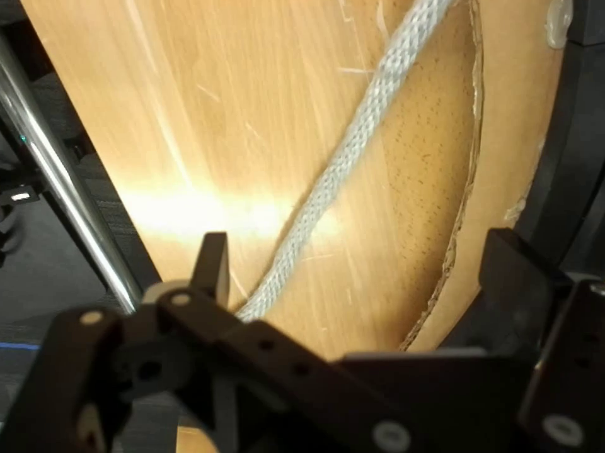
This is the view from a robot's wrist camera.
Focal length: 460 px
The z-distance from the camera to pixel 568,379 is 8.0 cm.
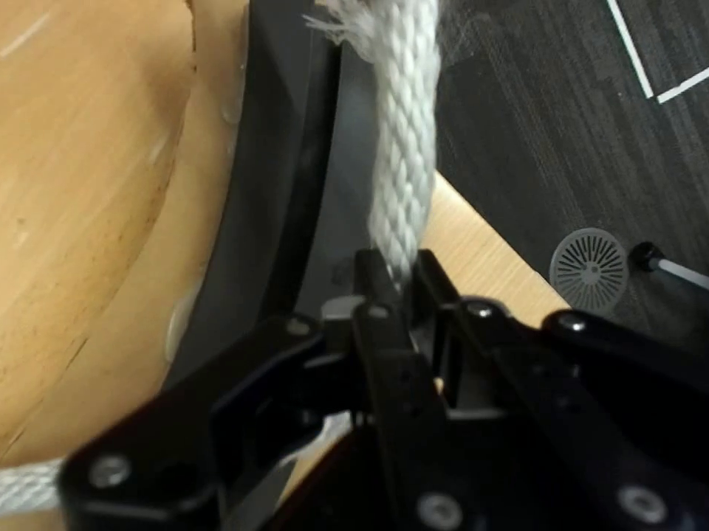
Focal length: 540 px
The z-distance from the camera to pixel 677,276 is 140.6 cm.
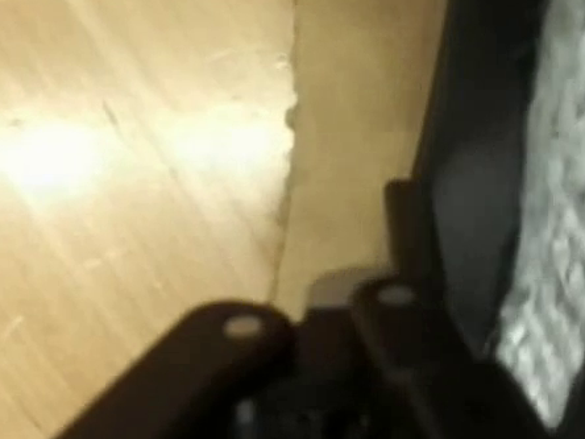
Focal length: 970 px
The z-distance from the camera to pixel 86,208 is 26.2 cm.
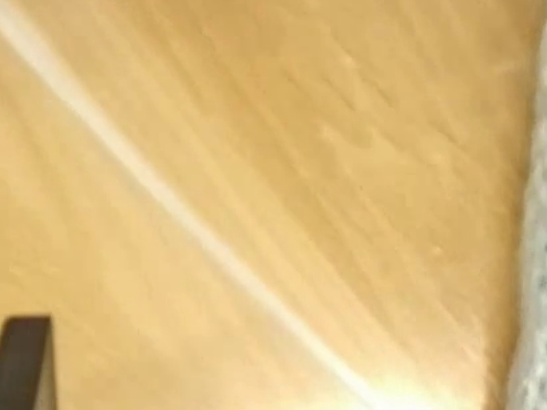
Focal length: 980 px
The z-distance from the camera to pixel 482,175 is 21.8 cm.
